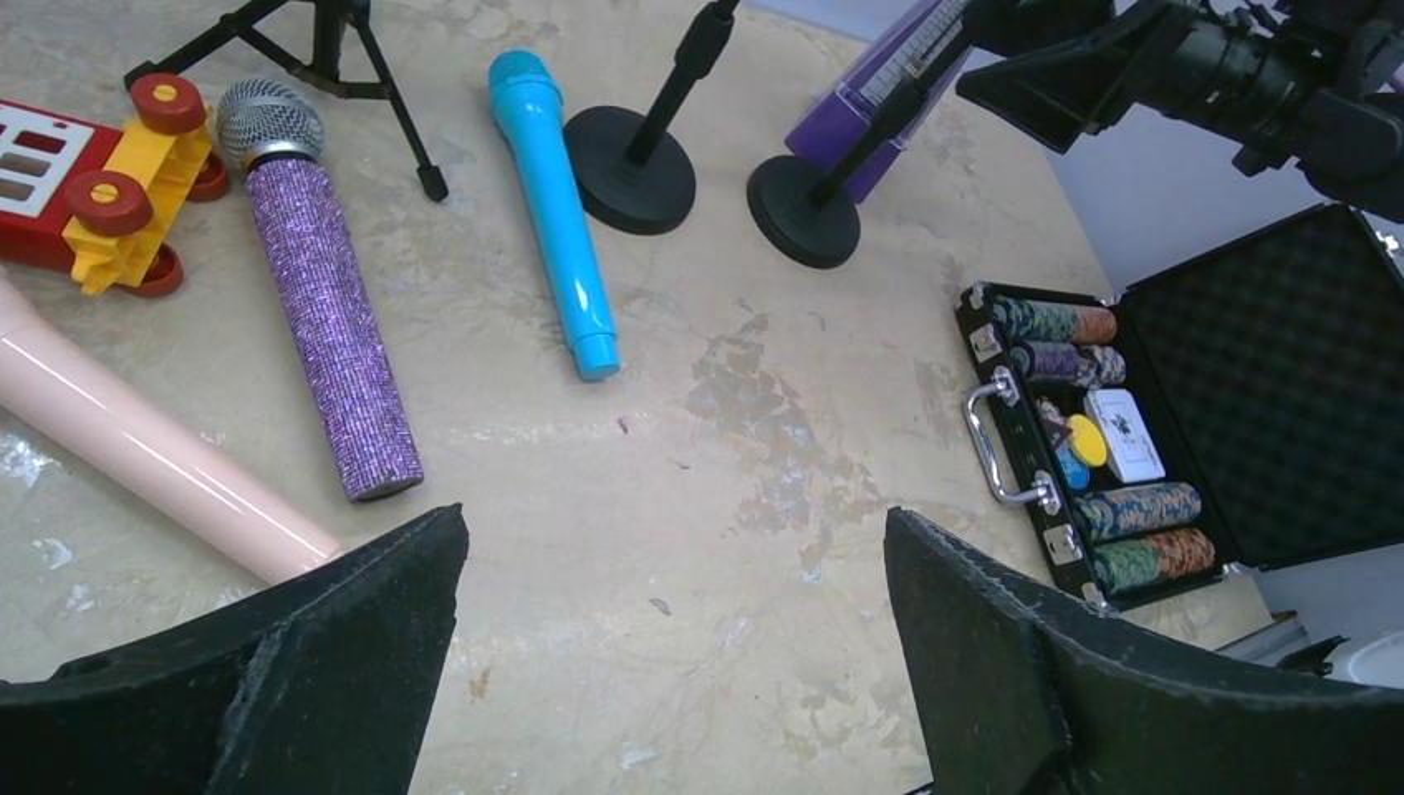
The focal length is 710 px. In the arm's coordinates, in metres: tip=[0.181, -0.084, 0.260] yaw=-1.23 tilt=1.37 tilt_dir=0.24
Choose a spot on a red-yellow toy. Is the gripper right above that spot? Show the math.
Red-yellow toy: pixel (100, 183)
Spot straight below the gripper: (452, 673)
Offset right in the image ≈ -0.189 m
Offset up in the image ≈ 0.177 m
Image right, in the arm's axes = (cos(yaw), sin(yaw)) = (cos(-1.23), sin(-1.23)) = (0.334, -0.942)
Image up, in the arm's axes = (-sin(yaw), cos(yaw)) = (0.942, 0.334)
Move = offset right × image right + offset up × image up = -0.189 × (0.334, -0.942) + 0.177 × (0.942, 0.334) = (0.104, 0.237) m
New position = tip + move = (0.181, -0.084) + (0.104, 0.237) = (0.285, 0.153) m
Distance to move = √(0.104² + 0.237²) = 0.259 m
Lined up (within 0.02 m)? 0.259 ≥ 0.02, so no
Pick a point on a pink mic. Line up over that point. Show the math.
Pink mic: pixel (60, 390)
Spot straight below the gripper: (452, 673)
Offset right in the image ≈ -0.178 m
Offset up in the image ≈ 0.093 m
Image right, in the arm's axes = (cos(yaw), sin(yaw)) = (cos(-1.23), sin(-1.23)) = (0.334, -0.942)
Image up, in the arm's axes = (-sin(yaw), cos(yaw)) = (0.942, 0.334)
Move = offset right × image right + offset up × image up = -0.178 × (0.334, -0.942) + 0.093 × (0.942, 0.334) = (0.028, 0.199) m
New position = tip + move = (0.181, -0.084) + (0.028, 0.199) = (0.209, 0.115) m
Distance to move = √(0.028² + 0.199²) = 0.201 m
Lined up before the move (within 0.02 m)? 0.201 ≥ 0.02, so no
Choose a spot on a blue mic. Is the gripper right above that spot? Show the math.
Blue mic: pixel (528, 100)
Spot straight below the gripper: (452, 673)
Offset right in the image ≈ -0.021 m, ignoring height (the point only appears right of the landing spot because of the viewpoint)
Offset up in the image ≈ 0.349 m
Image right, in the arm's axes = (cos(yaw), sin(yaw)) = (cos(-1.23), sin(-1.23)) = (0.334, -0.942)
Image up, in the arm's axes = (-sin(yaw), cos(yaw)) = (0.942, 0.334)
Move = offset right × image right + offset up × image up = -0.021 × (0.334, -0.942) + 0.349 × (0.942, 0.334) = (0.322, 0.136) m
New position = tip + move = (0.181, -0.084) + (0.322, 0.136) = (0.503, 0.052) m
Distance to move = √(0.322² + 0.136²) = 0.350 m
Lined up (within 0.02 m)? 0.350 ≥ 0.02, so no
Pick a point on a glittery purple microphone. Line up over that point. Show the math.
Glittery purple microphone: pixel (270, 125)
Spot straight below the gripper: (452, 673)
Offset right in the image ≈ -0.146 m
Offset up in the image ≈ 0.253 m
Image right, in the arm's axes = (cos(yaw), sin(yaw)) = (cos(-1.23), sin(-1.23)) = (0.334, -0.942)
Image up, in the arm's axes = (-sin(yaw), cos(yaw)) = (0.942, 0.334)
Move = offset right × image right + offset up × image up = -0.146 × (0.334, -0.942) + 0.253 × (0.942, 0.334) = (0.190, 0.222) m
New position = tip + move = (0.181, -0.084) + (0.190, 0.222) = (0.371, 0.138) m
Distance to move = √(0.190² + 0.222²) = 0.292 m
Lined up before the move (within 0.02 m)? 0.292 ≥ 0.02, so no
